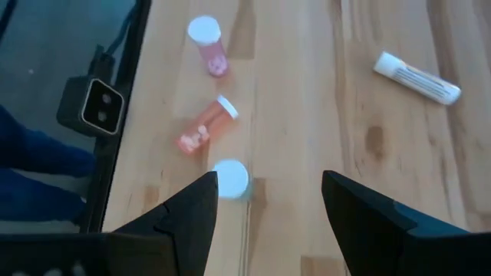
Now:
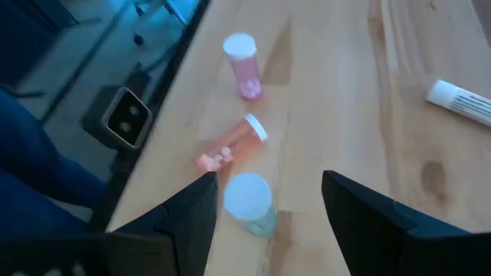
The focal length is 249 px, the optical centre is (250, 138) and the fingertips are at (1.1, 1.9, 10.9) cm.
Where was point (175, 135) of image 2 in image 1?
[151, 116]
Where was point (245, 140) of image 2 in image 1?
[218, 119]
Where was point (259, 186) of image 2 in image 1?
[239, 173]
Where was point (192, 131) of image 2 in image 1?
[167, 110]
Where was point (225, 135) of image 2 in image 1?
[200, 115]
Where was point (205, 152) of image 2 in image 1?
[184, 132]
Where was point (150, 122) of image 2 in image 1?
[124, 106]
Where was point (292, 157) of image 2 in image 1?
[262, 130]
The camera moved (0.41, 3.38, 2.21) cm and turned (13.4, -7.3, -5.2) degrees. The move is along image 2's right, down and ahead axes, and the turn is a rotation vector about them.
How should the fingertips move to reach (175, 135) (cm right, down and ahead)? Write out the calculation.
Same point in image 1: (151, 116)
Lens distortion: small
With the camera's turn undone = (151, 116) rotated by (-13.4, 7.3, 5.2) degrees = (186, 167)
Disparity in y = 167 - 135 = 32 px
Pixels from centre = 167 - 138 = 29 px
Depth = (focal length × move down - pixels from centre × move ahead) / disparity = (249 × 3.38 - 29 × 2.21) / 32 = (841.62 - 64.09) / 32 = 777.53 / 32 = 24.3 cm
Right of the camera = (x - centre x) × depth / focal length = (175 - 250) × 24.3 / 249 = -7.3 cm
Down from the camera = (y - centre y) × depth / focal length = (135 - 138) × 24.3 / 249 = -0.3 cm
From the fingertips = (right, down, depth) - fingertips = (-7.3, -0.3, 24.3) - (1.1, 1.9, 10.9) = (-8.4, -2.2, 13.4) cm
Between the fingers? no
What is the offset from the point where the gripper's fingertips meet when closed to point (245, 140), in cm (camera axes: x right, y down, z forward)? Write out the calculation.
Same point in image 1: (218, 119)
Lens distortion: small
With the camera's turn undone = (218, 119) rotated by (-13.4, 7.3, 5.2) degrees = (249, 176)
Disparity in y = 176 - 140 = 36 px
Pixels from centre = 176 - 138 = 38 px
Depth = (focal length × move down - pixels from centre × move ahead) / disparity = (249 × 3.38 - 38 × 2.21) / 36 = (841.62 - 83.98) / 36 = 757.64 / 36 = 21.0 cm
Right of the camera = (x - centre x) × depth / focal length = (245 - 250) × 21.0 / 249 = -0.4 cm
Down from the camera = (y - centre y) × depth / focal length = (140 - 138) × 21.0 / 249 = 0.2 cm
From the fingertips = (right, down, depth) - fingertips = (-0.4, 0.2, 21.0) - (1.1, 1.9, 10.9) = (-1.5, -1.7, 10.1) cm
Between the fingers? no
